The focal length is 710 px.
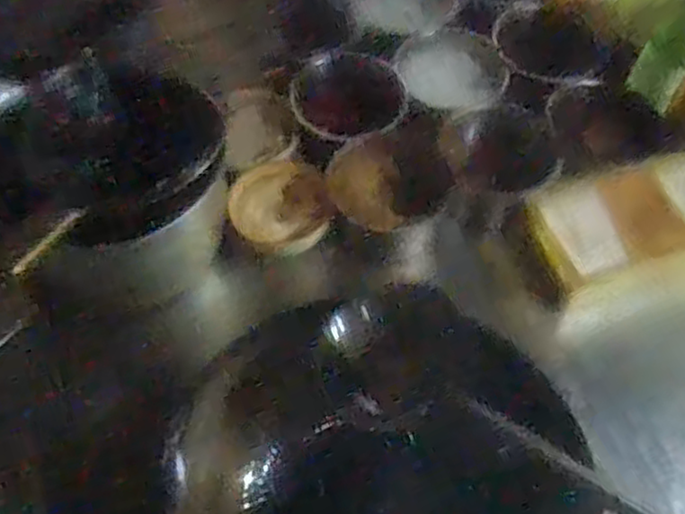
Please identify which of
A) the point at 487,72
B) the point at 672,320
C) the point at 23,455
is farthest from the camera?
the point at 487,72

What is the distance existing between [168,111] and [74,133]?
9.6 centimetres

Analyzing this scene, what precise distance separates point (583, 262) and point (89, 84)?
528mm

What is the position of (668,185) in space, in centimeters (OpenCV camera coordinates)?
(34.1, -7.5, 74.7)

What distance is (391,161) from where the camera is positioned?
765 millimetres

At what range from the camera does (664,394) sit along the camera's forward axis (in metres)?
0.682

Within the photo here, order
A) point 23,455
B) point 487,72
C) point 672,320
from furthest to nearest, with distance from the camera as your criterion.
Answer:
point 487,72 > point 672,320 > point 23,455

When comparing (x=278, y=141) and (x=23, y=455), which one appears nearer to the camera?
(x=23, y=455)

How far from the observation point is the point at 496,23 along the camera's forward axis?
0.817m

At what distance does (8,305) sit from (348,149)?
0.369m

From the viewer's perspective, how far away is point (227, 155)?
759mm

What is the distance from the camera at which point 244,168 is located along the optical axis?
2.489 feet

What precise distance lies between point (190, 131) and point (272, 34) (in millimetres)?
136

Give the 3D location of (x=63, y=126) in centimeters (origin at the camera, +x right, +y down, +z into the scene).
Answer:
(-27.8, -13.0, 71.2)

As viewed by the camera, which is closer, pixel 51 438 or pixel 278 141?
pixel 51 438

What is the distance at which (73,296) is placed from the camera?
68.0 cm

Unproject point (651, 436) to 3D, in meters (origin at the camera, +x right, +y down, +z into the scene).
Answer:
(0.284, 0.165, 0.658)

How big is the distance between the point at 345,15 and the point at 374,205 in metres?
0.216

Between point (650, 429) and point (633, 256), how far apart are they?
172 mm

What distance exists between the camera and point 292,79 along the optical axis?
0.776 m

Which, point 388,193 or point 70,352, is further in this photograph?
point 388,193

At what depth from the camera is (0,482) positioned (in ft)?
1.923

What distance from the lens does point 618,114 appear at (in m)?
0.770
